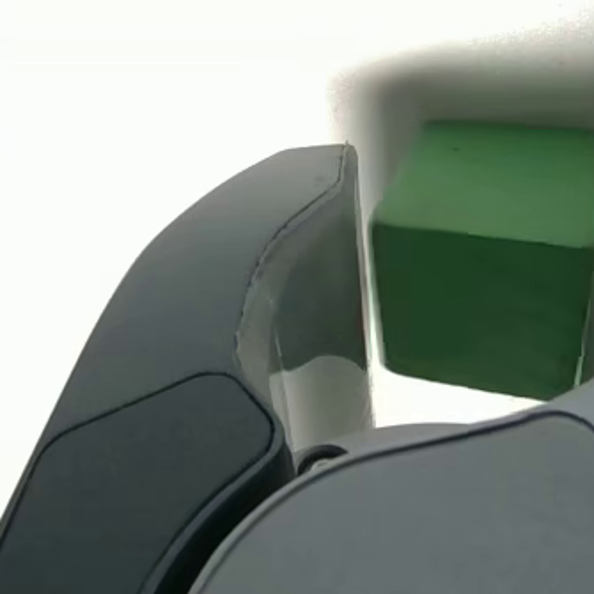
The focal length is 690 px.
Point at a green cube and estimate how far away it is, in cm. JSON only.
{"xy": [486, 218], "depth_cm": 11.4}
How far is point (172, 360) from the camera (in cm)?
7.8
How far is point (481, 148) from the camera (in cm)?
13.6
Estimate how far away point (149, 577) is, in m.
0.059
